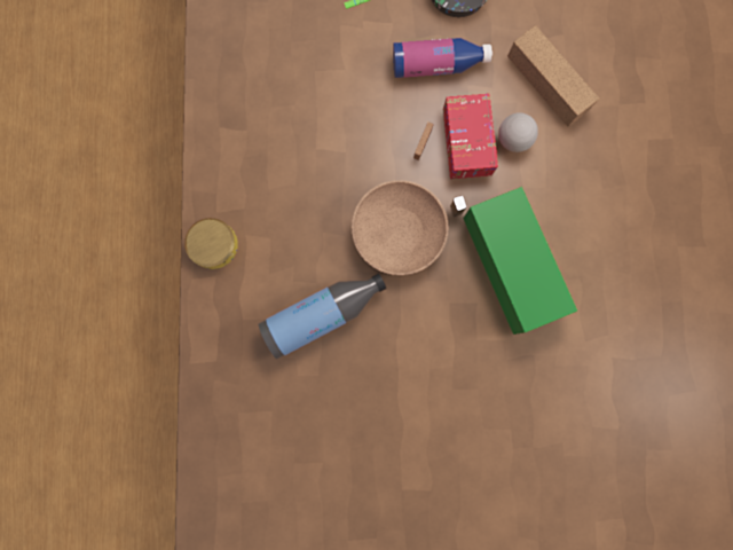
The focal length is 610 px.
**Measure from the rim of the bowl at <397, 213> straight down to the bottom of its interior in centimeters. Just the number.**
3.9

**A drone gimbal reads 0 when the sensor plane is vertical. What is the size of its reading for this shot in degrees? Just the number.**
82

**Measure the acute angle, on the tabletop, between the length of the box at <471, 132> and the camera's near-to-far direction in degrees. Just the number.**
3

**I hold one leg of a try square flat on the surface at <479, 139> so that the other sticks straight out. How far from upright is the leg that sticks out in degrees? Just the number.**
0

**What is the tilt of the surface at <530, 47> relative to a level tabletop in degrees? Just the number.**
0

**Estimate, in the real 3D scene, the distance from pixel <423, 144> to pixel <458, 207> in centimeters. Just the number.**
13.2

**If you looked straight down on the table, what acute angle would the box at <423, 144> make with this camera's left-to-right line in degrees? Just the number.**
67

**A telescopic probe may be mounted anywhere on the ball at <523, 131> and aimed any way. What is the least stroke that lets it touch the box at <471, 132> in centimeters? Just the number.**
1.3

